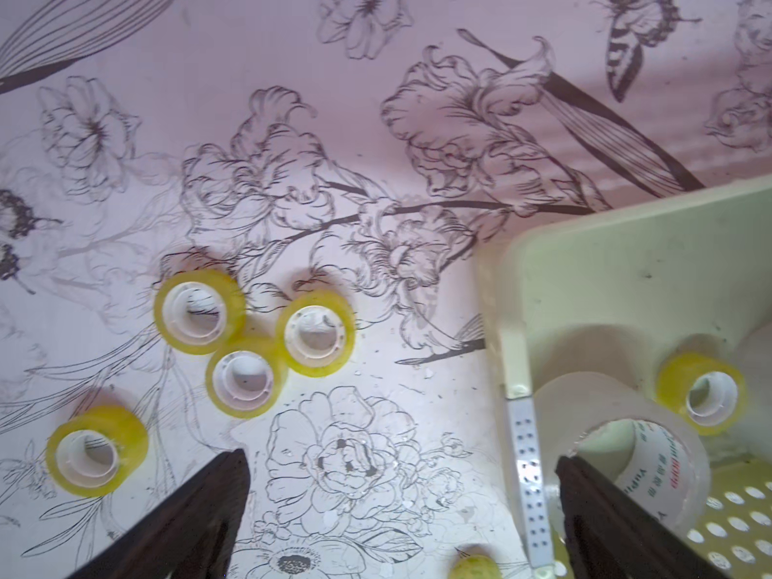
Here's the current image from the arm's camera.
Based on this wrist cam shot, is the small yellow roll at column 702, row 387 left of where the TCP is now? no
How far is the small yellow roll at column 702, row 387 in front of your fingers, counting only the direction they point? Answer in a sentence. The fingertips would draw level with the small yellow roll at column 702, row 387 after a forward move of 0.111 m.
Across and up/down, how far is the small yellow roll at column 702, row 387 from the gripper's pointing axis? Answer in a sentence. The sideways and vertical offset from the gripper's axis to the small yellow roll at column 702, row 387 is 0.209 m right and 0.073 m down.
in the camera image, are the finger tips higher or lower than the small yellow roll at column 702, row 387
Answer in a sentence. In the camera image, the finger tips appear lower than the small yellow roll at column 702, row 387.
